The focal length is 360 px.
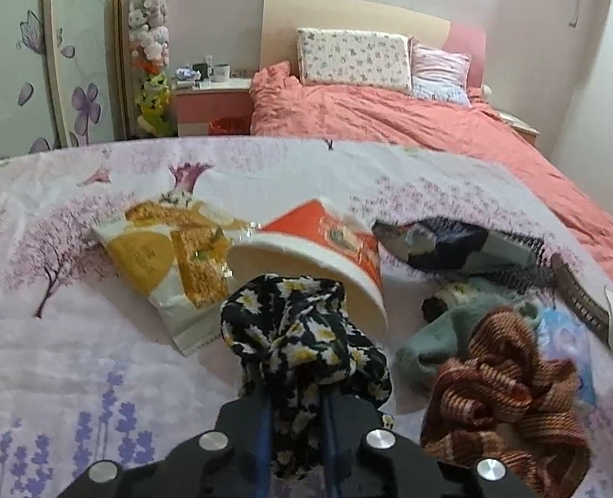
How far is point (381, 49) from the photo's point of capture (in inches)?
71.83

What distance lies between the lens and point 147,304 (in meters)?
0.197

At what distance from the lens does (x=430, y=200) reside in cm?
33.8

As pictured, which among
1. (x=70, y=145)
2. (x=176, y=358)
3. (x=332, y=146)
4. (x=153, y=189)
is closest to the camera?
(x=176, y=358)

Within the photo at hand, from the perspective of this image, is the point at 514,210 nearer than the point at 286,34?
Yes

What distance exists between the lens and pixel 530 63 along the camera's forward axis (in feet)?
6.878

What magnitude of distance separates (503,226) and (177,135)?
2000 mm

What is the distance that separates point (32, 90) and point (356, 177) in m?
1.388

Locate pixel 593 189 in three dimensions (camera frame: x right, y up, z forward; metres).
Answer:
(2.312, 0.546, 2.189)

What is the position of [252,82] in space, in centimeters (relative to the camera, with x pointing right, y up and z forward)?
(-27.8, 88.4, 174.3)

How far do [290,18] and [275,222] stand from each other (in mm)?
2059

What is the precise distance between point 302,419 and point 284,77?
6.177 feet

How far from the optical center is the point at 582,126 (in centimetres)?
222.3

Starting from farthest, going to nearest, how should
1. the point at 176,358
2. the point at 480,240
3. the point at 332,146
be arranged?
1. the point at 332,146
2. the point at 480,240
3. the point at 176,358

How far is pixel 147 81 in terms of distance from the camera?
70.03 inches

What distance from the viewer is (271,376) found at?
0.094 metres

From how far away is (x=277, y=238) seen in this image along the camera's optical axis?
17.7 centimetres

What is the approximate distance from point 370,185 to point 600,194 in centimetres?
290.9

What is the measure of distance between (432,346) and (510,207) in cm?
27.1

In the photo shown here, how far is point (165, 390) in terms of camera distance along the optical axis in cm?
15.5

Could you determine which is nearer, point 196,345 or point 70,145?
point 196,345

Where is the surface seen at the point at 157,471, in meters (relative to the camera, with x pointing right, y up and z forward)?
(-0.029, -0.043, 0.056)

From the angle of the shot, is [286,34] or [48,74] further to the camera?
[286,34]
